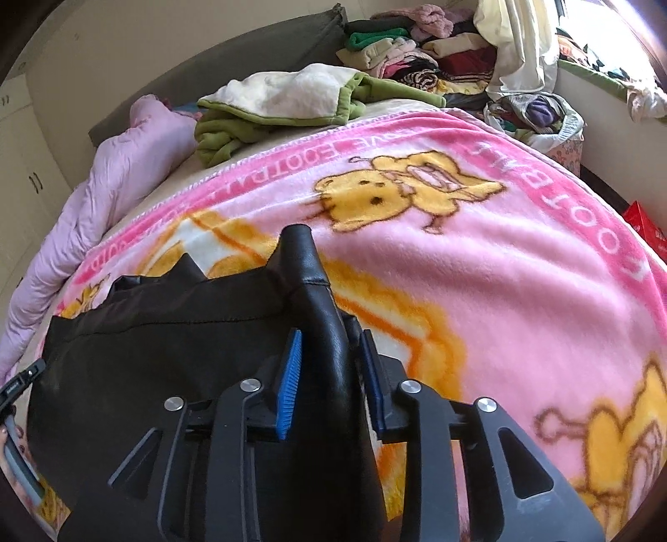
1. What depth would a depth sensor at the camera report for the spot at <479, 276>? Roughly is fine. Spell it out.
sixteen centimetres
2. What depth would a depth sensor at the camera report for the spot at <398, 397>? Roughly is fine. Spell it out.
seven centimetres
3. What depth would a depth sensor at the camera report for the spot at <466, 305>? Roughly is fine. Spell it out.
fifteen centimetres
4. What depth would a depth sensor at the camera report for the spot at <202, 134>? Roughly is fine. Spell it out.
sixty centimetres
